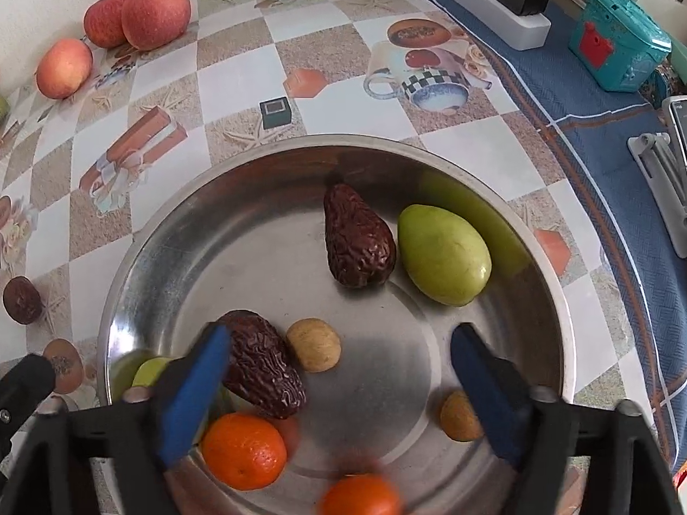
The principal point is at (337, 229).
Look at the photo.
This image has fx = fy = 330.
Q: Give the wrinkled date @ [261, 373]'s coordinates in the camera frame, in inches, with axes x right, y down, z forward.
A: -1.3, 2.3, 5.3
